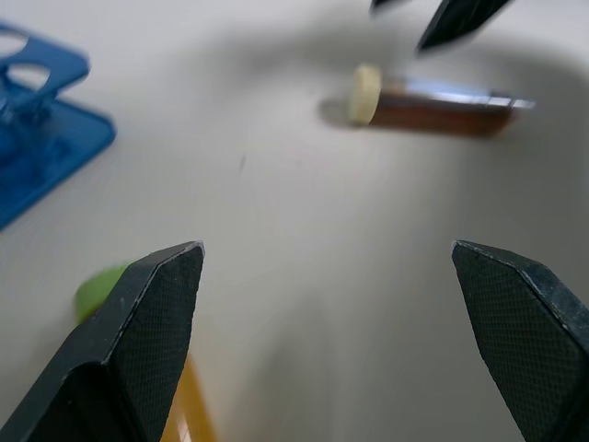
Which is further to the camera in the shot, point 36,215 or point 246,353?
point 36,215

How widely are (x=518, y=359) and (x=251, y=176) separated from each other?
15.1 cm

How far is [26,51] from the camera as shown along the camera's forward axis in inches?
6.81

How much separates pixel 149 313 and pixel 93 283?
0.267 ft

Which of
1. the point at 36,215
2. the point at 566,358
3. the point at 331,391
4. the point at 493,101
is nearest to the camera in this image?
the point at 566,358

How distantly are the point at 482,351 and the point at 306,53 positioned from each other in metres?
0.257

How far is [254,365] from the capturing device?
13.2cm

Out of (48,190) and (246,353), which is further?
(48,190)

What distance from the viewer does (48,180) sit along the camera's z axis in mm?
180

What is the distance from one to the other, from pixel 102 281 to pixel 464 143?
21.5cm

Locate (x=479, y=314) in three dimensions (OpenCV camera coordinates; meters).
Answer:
(0.044, 0.023, 0.088)

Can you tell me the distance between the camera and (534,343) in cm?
6.8

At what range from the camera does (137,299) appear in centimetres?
6.5

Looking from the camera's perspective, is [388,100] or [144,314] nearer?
[144,314]

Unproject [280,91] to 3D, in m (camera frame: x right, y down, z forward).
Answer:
(-0.011, -0.089, 0.250)

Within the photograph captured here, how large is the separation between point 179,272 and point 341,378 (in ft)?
0.256

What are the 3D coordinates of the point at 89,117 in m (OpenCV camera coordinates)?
(-0.121, -0.061, 0.212)

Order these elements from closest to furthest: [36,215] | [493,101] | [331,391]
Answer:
1. [331,391]
2. [36,215]
3. [493,101]

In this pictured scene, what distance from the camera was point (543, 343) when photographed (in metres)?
0.065

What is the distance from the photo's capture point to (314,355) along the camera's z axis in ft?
0.447

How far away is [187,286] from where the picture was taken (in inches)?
3.51

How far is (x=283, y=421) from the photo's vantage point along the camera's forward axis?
12.2 centimetres
